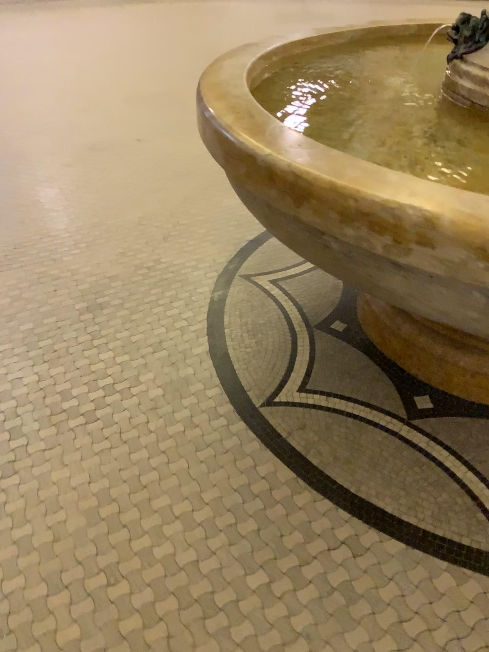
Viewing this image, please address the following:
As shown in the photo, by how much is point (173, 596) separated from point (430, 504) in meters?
0.65

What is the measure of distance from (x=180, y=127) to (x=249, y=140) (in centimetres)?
267

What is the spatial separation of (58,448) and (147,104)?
3145 mm

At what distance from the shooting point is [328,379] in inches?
65.9

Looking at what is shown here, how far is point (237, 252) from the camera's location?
7.49ft

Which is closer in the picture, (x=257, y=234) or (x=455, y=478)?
(x=455, y=478)

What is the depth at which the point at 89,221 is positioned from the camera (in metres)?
2.49

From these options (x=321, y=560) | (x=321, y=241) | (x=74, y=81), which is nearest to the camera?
(x=321, y=241)

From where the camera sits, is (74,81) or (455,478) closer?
(455,478)

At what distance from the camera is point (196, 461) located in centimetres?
143

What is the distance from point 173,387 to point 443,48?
160 centimetres

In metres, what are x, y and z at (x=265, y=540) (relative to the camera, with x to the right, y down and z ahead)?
(0.05, 0.51, 1.25)

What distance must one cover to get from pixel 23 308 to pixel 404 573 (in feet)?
4.99

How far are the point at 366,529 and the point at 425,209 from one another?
0.80 metres

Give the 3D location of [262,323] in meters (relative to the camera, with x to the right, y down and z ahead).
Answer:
(0.07, 0.02, 1.89)

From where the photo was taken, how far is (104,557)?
1217mm

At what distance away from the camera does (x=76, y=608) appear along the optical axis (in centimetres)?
113

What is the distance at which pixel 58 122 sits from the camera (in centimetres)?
364

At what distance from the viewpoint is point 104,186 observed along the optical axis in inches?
111

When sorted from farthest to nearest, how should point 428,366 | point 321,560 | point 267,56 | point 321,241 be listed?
1. point 267,56
2. point 428,366
3. point 321,560
4. point 321,241

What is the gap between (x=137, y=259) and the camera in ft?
7.31

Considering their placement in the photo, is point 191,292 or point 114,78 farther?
point 114,78

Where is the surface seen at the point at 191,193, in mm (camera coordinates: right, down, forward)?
(-268, -640, 2748)
